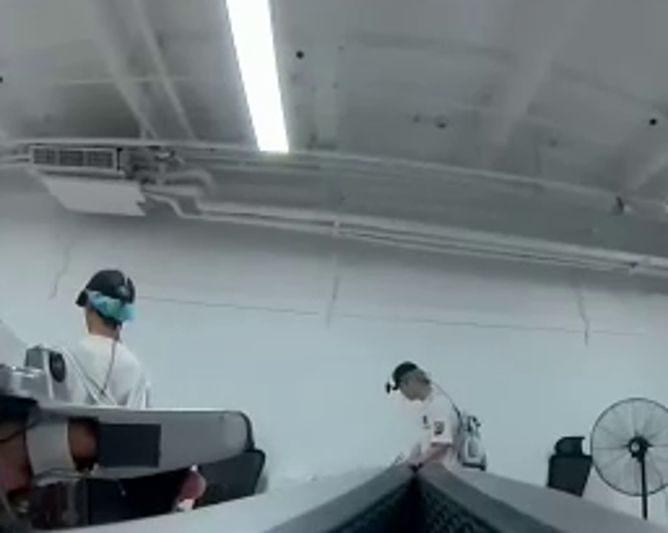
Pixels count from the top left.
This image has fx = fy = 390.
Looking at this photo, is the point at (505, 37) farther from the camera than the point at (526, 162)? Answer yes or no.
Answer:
no
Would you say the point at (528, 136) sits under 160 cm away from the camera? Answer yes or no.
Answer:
no
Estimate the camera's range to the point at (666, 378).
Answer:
Close to 327 cm.
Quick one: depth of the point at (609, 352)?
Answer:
Depth: 345 cm.
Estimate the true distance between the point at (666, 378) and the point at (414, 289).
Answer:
Straight line: 313 cm.
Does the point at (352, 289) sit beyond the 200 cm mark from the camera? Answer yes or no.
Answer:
yes
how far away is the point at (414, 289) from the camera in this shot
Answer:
I'd say 377 cm.
